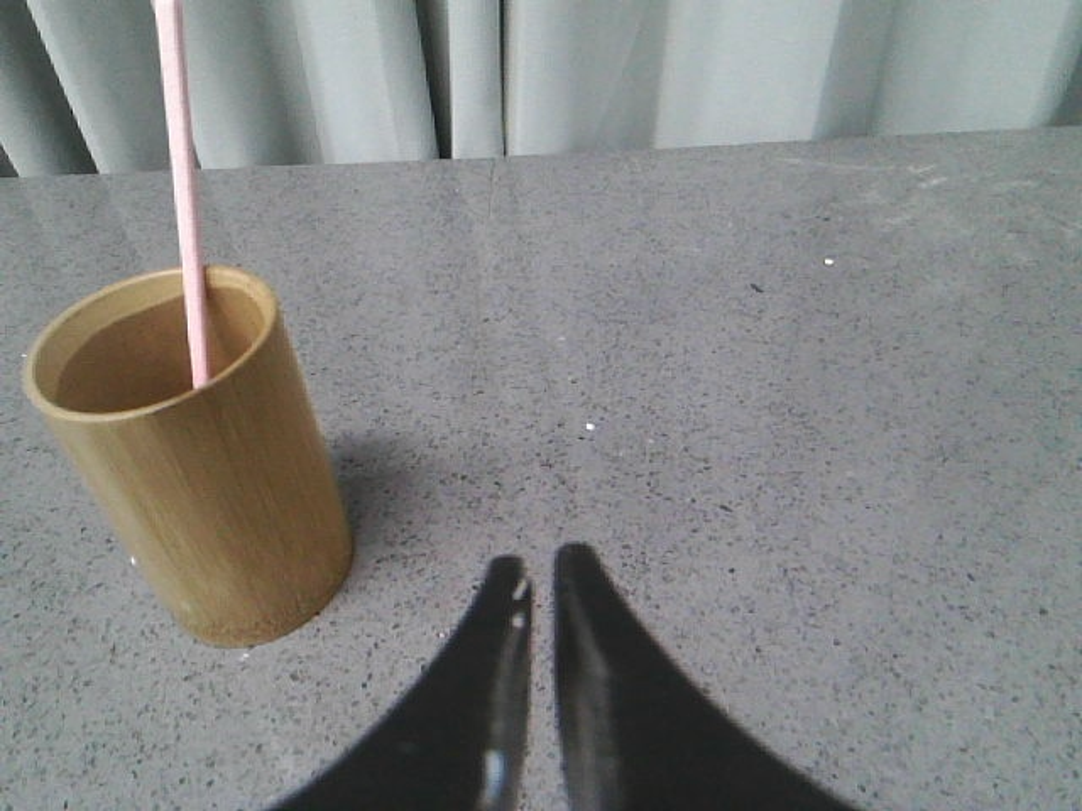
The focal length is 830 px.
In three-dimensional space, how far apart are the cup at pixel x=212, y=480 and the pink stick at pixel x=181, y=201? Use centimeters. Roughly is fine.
About 10 centimetres apart.
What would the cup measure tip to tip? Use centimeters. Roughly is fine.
I'd guess 15 centimetres.
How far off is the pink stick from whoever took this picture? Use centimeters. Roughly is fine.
30 centimetres or so.
